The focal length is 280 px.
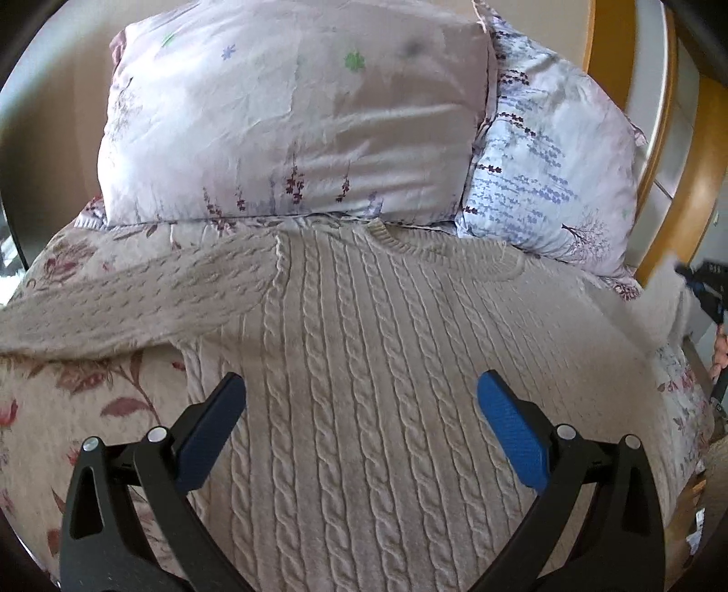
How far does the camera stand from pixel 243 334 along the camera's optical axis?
181 millimetres

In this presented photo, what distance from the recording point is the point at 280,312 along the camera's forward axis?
210 mm

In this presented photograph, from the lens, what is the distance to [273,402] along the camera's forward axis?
0.501 feet

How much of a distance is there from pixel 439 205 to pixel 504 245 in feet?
0.35

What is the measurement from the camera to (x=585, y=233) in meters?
0.32

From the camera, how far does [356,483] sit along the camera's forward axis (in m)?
0.13

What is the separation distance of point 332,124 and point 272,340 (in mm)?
214

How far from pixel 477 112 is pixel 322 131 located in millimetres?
219

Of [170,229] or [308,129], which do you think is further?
[170,229]

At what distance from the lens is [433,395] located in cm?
17.4

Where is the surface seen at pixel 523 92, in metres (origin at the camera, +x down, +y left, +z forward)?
(-0.297, -0.234, 0.273)

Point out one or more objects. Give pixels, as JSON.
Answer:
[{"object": "floral bedspread", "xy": [69, 409]}, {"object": "beige cable-knit sweater", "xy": [364, 364]}]

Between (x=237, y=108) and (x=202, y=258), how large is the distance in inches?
6.08

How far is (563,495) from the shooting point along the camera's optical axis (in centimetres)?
3.9

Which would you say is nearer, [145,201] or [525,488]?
[525,488]

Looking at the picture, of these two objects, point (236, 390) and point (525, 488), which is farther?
point (525, 488)

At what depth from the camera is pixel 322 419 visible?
153 millimetres

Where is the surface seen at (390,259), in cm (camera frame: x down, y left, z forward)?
(-3.9, -2.9, 28.6)
